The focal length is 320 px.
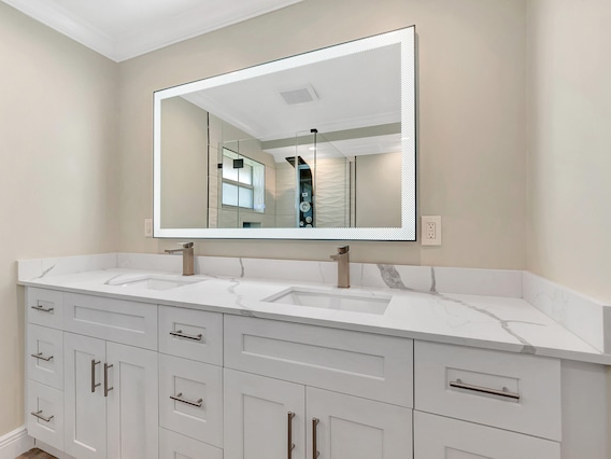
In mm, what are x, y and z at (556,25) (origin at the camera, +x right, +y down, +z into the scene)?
(786, -640, 1041)

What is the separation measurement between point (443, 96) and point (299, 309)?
3.57 ft

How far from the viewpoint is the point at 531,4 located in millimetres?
1241

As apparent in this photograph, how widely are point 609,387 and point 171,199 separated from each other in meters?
2.04

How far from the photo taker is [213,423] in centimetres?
114

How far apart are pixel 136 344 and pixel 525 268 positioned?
1599mm

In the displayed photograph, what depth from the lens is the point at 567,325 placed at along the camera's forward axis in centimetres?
91

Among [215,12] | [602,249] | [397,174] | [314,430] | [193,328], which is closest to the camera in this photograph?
[602,249]

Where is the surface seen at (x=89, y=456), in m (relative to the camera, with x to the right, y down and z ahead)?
(-0.98, 1.02, 1.39)

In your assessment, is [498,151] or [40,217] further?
[40,217]

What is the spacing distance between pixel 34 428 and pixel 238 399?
1.32 m

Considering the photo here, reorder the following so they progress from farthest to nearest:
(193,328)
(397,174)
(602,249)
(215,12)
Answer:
1. (215,12)
2. (397,174)
3. (193,328)
4. (602,249)

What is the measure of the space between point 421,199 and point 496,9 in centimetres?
81

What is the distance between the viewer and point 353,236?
1.52 meters

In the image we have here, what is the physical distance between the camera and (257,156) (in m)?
1.71

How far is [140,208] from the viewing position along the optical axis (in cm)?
207

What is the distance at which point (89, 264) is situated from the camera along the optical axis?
1941 mm

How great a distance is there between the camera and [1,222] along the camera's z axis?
1.52 meters

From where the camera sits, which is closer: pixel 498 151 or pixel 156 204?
pixel 498 151

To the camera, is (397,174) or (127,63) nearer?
(397,174)

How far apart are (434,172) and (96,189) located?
2.01m

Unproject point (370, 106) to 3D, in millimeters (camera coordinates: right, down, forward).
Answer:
(297, -568, 1486)

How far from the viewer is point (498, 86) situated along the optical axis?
1325mm
